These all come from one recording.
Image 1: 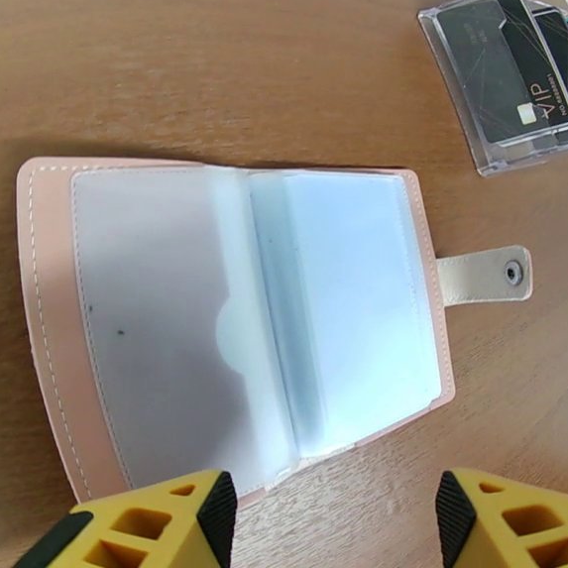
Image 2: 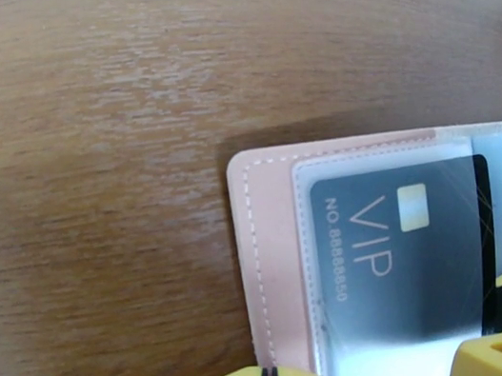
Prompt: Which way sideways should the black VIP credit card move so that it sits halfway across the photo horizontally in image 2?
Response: left

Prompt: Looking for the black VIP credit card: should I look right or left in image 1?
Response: right

